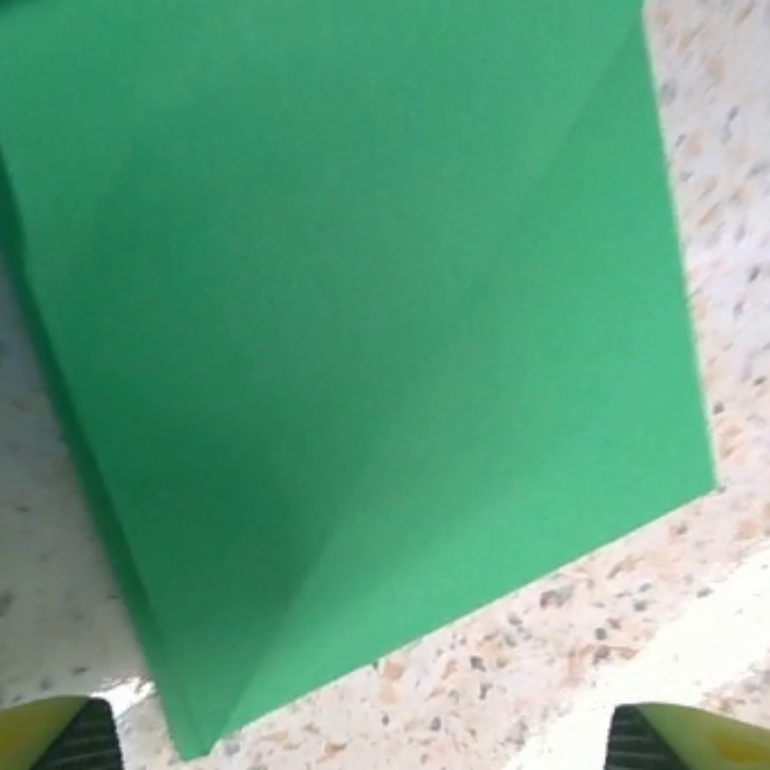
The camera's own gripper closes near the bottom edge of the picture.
Operator: What is the vertical displacement of the paper at [311, 131] from the gripper axis in the gripper's own frame? Tell me briefly.
Robot: Target offset 5.5 centimetres up.
Operator: For alignment with the paper at [311, 131], what lateral step should the arm take? Tell me briefly.
Robot: 0.7 centimetres left, roughly.
